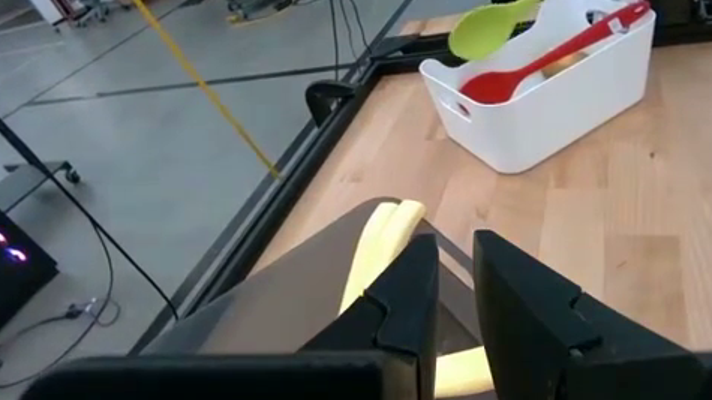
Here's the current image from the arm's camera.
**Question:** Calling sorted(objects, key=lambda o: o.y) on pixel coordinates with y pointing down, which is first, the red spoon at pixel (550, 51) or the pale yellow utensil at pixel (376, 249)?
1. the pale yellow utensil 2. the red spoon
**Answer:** 2

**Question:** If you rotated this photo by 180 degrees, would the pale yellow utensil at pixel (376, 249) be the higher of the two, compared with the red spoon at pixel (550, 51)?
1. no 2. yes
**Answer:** 2

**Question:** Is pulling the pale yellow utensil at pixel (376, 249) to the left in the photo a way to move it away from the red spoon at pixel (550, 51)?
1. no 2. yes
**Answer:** 2

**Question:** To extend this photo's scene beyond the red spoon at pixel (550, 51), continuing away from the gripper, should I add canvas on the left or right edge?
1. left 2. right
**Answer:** 2

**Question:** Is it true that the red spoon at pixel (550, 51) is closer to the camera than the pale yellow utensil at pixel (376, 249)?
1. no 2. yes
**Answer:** 1

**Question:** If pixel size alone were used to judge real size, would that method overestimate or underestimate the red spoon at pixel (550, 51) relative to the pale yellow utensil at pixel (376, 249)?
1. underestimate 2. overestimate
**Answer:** 1

